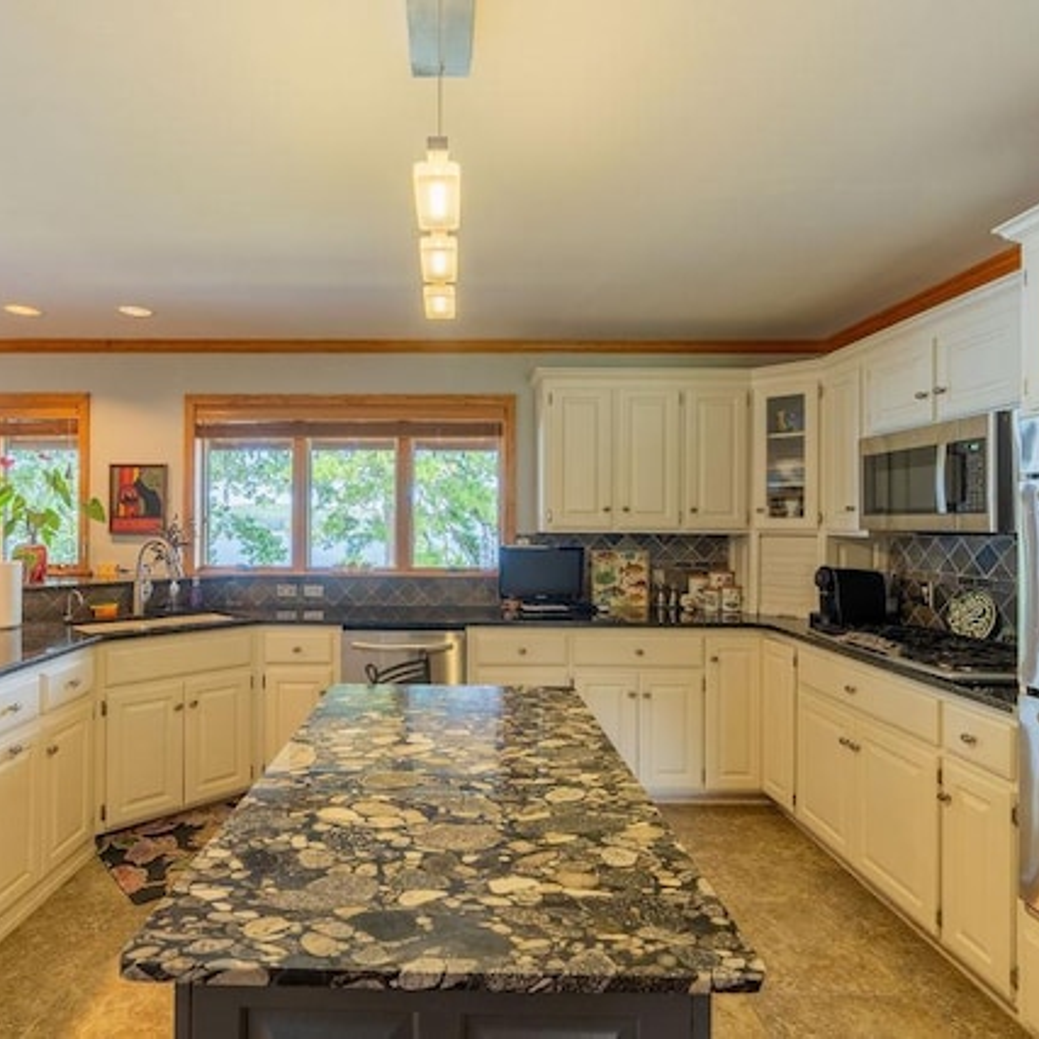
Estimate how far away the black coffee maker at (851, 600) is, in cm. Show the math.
Opposite edges: (817, 596), (887, 596)
Actual size ≈ 32.4 cm
Size in the image = 887 − 817 = 70 px
Focal length ≈ 730 px
Distance from the camera = focal length × actual size / size in the image = 730 × 32.4 / 70 = 337.9 cm
